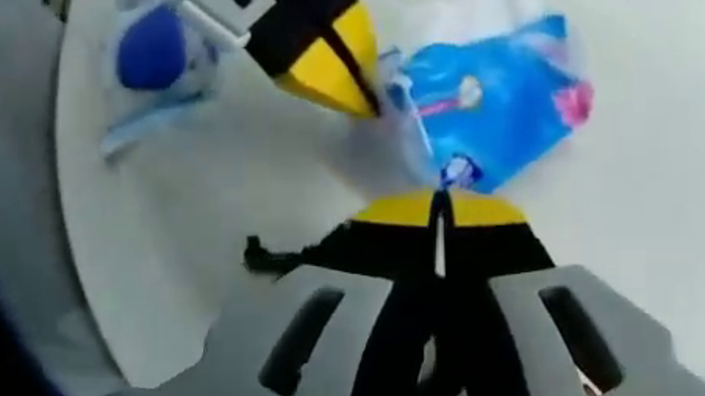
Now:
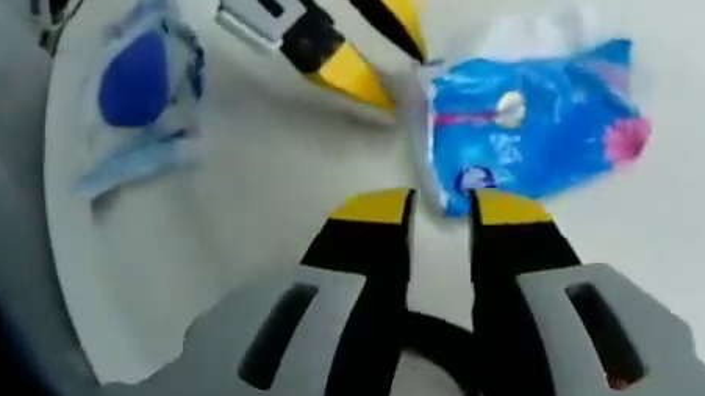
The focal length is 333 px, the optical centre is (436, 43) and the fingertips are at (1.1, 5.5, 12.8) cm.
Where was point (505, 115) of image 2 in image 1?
[465, 98]
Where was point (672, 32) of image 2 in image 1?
[648, 37]
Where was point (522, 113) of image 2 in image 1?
[479, 94]
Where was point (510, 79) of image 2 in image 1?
[467, 61]
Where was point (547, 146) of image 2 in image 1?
[503, 126]
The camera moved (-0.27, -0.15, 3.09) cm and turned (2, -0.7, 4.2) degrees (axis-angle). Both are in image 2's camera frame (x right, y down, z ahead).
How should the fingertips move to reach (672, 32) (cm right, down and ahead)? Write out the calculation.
Match in image 1: (648, 37)
Lens distortion: too large to triangulate
Depth by eye ≈ 25.8 cm
Right of the camera ≈ 22.6 cm
Down from the camera ≈ -1.1 cm
From the fingertips = (right, down, depth) - fingertips = (22.6, -1.1, 25.8) - (1.1, 5.5, 12.8) = (21.5, -6.6, 13.0) cm
Would closing now pinch that exact spot? no
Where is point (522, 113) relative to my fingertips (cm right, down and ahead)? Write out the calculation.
Match in image 1: (479, 94)
Lens distortion: too large to triangulate
Depth by eye ≈ 15.2 cm
Right of the camera ≈ 4.1 cm
Down from the camera ≈ 3.3 cm
From the fingertips = (right, down, depth) - fingertips = (4.1, 3.3, 15.2) - (1.1, 5.5, 12.8) = (3.0, -2.2, 2.4) cm
Would closing now pinch that exact spot? no
